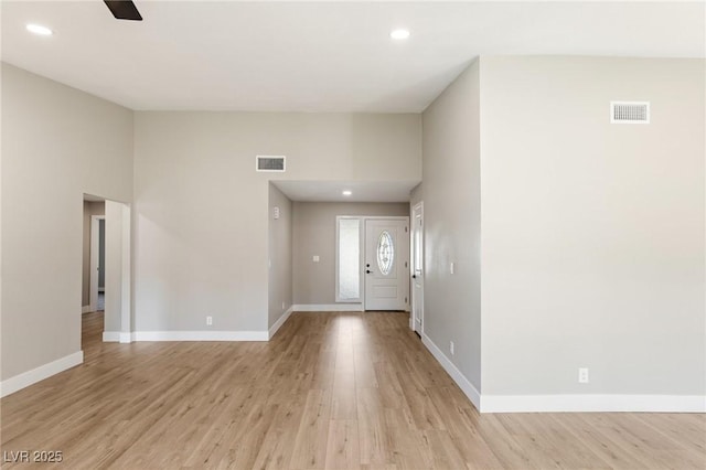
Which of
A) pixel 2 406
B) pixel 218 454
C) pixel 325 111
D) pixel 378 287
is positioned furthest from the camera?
pixel 378 287

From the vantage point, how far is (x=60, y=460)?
2.42 m

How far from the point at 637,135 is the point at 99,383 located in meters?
5.60

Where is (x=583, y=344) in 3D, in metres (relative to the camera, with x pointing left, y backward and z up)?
(-1.98, -3.21, -0.94)

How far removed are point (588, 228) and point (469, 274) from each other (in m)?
1.07

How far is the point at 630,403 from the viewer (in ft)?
10.5

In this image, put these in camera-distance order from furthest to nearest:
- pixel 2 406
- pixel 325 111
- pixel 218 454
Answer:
pixel 325 111 > pixel 2 406 > pixel 218 454

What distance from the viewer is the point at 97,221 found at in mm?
7855

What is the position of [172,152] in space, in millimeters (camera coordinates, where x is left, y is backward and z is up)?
(2588, -5359, 1179)

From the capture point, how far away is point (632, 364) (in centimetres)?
321

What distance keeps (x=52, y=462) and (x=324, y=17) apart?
358 cm

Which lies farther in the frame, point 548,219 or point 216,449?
point 548,219

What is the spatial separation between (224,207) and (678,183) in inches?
203

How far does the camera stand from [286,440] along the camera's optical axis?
8.75ft

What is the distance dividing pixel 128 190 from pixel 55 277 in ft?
5.37

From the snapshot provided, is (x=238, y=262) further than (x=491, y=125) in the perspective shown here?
Yes

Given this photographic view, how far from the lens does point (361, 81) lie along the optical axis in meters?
4.06

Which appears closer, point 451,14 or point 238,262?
point 451,14

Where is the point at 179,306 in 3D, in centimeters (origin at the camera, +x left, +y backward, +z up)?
(249, -535, -102)

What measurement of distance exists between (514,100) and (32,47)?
170 inches

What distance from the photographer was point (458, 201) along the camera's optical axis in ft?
12.5

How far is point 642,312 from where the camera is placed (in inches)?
127

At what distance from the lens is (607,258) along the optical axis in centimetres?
324
